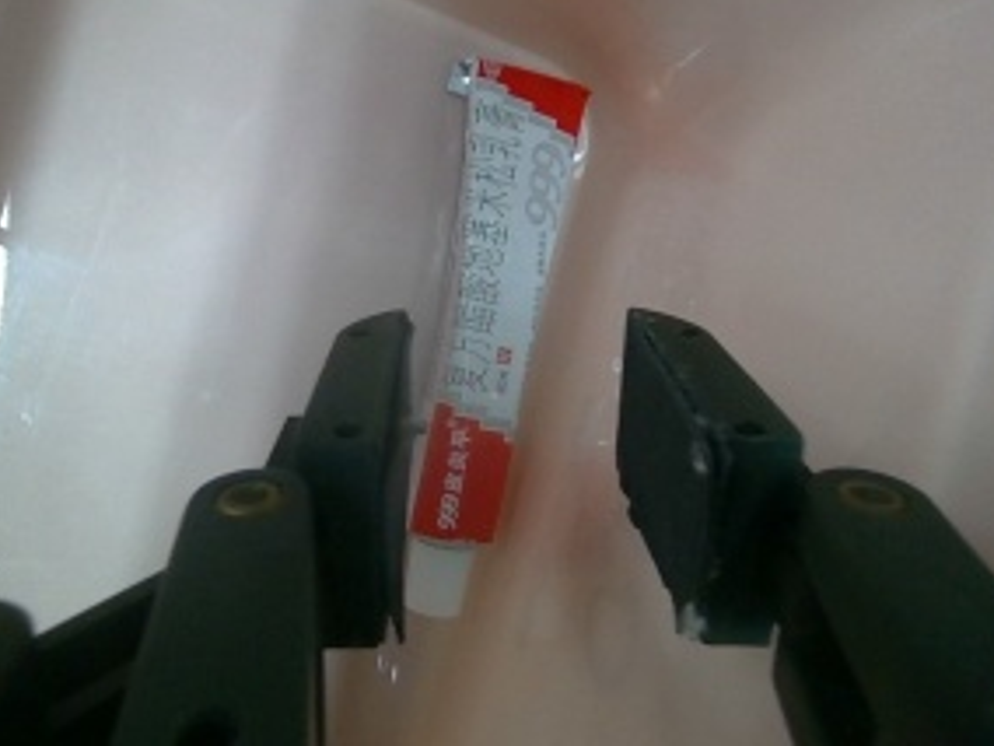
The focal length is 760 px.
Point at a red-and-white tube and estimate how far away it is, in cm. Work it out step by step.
Pixel: (498, 302)
Edges: (475, 548), (522, 67)
Span in the image = √((522 - 475)² + (548 - 67)²) = 483 px
Physical span ≈ 11.5 cm
Distance = focal length × physical span / span in the image = 760 × 11.5 / 483 = 18.1 cm
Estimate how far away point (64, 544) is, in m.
0.162
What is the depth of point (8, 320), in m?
0.156
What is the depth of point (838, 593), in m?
0.062
